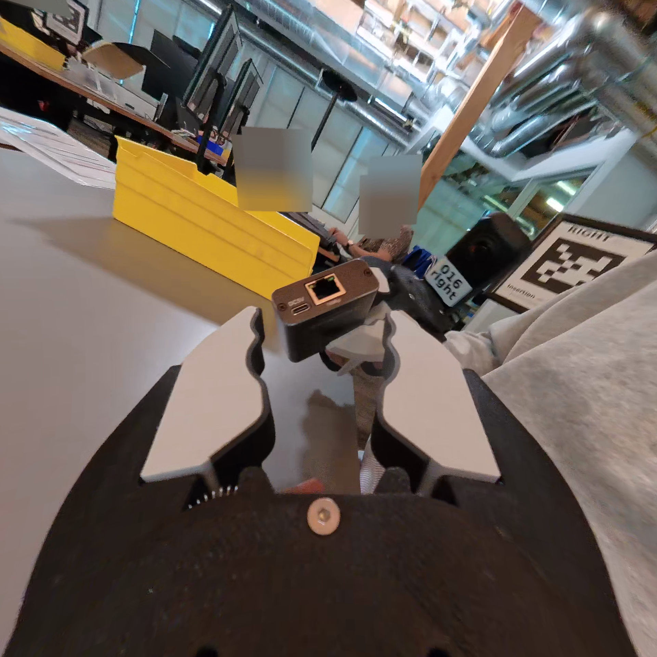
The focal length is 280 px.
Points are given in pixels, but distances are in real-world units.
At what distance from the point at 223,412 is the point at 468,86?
15.152ft

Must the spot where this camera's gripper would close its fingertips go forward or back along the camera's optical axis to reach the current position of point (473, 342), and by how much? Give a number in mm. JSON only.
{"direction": "forward", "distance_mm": 238}

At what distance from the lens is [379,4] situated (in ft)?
10.87

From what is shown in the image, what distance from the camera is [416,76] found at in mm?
3595

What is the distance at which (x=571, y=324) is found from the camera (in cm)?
29.7

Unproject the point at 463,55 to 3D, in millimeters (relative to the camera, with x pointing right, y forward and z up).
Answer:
(1206, 2463, 2439)

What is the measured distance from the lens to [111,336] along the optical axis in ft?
0.69

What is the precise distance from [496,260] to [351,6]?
519.2 centimetres

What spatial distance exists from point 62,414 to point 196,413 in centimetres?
13.4

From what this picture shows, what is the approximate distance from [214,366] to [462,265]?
0.22m

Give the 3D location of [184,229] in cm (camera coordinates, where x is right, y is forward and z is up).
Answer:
(-20.1, 38.7, 13.9)

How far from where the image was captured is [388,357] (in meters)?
0.10

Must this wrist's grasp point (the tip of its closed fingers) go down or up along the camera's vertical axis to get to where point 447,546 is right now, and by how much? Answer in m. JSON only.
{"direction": "down", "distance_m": 0.046}

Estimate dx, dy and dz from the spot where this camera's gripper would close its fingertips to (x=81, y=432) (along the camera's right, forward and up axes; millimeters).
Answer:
(-130, 3, -64)

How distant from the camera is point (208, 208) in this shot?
370mm

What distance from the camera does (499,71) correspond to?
7.457 ft

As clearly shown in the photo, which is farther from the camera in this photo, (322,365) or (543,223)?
(543,223)

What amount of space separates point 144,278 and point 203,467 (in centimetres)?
30.8

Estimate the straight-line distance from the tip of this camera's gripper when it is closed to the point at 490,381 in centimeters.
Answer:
24.2

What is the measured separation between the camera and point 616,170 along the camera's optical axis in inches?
91.45

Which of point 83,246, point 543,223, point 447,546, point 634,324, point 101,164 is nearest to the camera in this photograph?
point 447,546

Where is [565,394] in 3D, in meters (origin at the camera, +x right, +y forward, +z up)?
(0.202, 0.235, -0.056)

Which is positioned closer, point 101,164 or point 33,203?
point 33,203

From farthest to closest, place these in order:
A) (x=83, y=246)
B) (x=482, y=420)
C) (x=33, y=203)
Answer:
(x=33, y=203) → (x=83, y=246) → (x=482, y=420)

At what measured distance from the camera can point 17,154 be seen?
0.40 metres

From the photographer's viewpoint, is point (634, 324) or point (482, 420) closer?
point (482, 420)

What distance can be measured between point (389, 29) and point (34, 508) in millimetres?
5246
